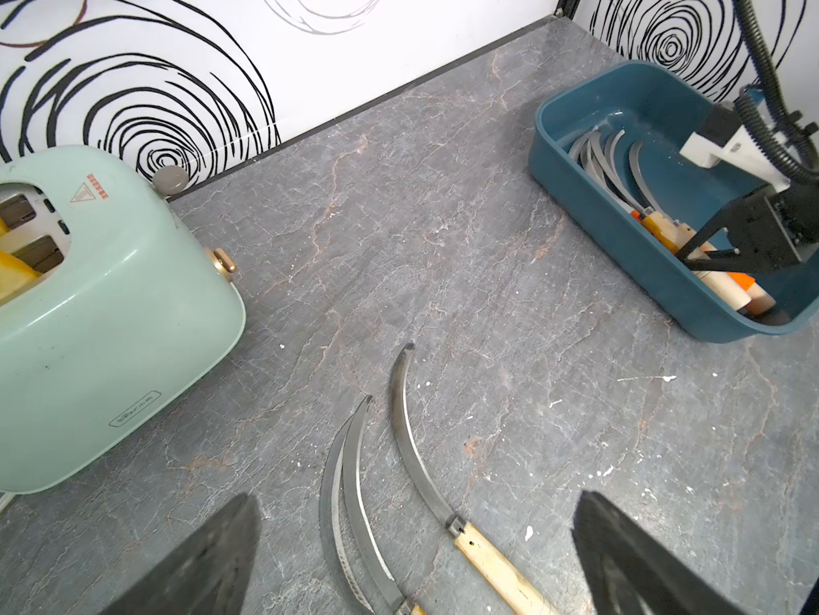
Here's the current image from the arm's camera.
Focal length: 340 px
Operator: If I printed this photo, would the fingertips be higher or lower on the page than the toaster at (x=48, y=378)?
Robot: Lower.
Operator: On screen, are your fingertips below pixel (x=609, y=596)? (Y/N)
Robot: N.
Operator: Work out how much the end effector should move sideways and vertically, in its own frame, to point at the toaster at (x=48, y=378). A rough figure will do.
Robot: Left: 0.23 m / down: 0.05 m.
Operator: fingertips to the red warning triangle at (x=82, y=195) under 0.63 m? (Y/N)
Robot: Y.
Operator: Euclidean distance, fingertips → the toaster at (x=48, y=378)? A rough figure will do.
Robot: 0.26 m.
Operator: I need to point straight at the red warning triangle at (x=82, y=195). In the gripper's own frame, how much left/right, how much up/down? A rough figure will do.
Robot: Left: 0.22 m / up: 0.05 m.
